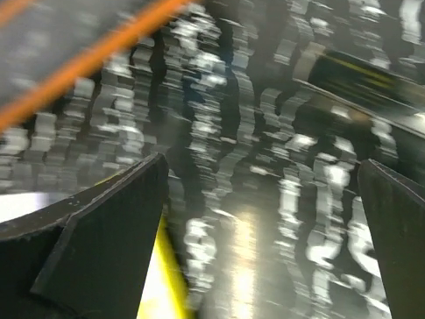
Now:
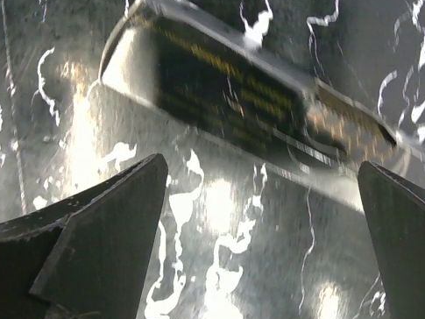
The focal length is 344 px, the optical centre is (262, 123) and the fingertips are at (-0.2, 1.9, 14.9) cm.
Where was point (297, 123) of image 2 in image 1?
[396, 89]
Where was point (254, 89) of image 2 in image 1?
[371, 76]
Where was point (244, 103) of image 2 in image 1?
[365, 83]
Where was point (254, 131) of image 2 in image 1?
[370, 98]
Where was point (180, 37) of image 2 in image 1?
[335, 57]
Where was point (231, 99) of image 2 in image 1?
[358, 82]
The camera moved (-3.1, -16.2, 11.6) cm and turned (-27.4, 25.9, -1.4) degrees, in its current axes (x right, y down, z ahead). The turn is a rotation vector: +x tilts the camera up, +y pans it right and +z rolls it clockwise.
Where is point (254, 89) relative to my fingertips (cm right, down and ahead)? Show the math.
In image 1: (371, 76)
Lens distortion: small
Corrected for the turn = (371, 76) rotated by (27.4, -25.9, 1.4) degrees = (218, -114)
Shift in y = -114 − 89 = -203 px
Pixels from centre = -114 − 123 = -237 px
Depth = (focal length × move down − pixels from centre × move ahead) / shift = (344 × (-16.2) − (-237) × 11.6) / (-203) = (-5572.8 − (-2749.2)) / (-203) = -2823.6 / (-203) = 13.9 cm
Right of the camera = (x − centre x) × depth / focal length = (254 − 262) × 13.9 / 344 = -0.3 cm
Down from the camera = (y − centre y) × depth / focal length = (89 − 123) × 13.9 / 344 = -1.4 cm
Offset = (right, down, depth) − fingertips = (-0.3, -1.4, 13.9) − (-0.2, 1.9, 14.9) = (-0.1, -3.3, -1.0) cm
Between the fingers? no
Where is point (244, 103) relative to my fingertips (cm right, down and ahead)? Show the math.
In image 1: (365, 83)
Lens distortion: small
Corrected for the turn = (365, 83) rotated by (27.4, -25.9, 1.4) degrees = (211, -106)
Shift in y = -106 − 103 = -209 px
Pixels from centre = -106 − 123 = -229 px
Depth = (focal length × move down − pixels from centre × move ahead) / shift = (344 × (-16.2) − (-229) × 11.6) / (-209) = (-5572.8 − (-2656.4)) / (-209) = -2916.4 / (-209) = 14.0 cm
Right of the camera = (x − centre x) × depth / focal length = (244 − 262) × 14.0 / 344 = -0.7 cm
Down from the camera = (y − centre y) × depth / focal length = (103 − 123) × 14.0 / 344 = -0.8 cm
Offset = (right, down, depth) − fingertips = (-0.7, -0.8, 14.0) − (-0.2, 1.9, 14.9) = (-0.5, -2.7, -0.9) cm
Between the fingers? no
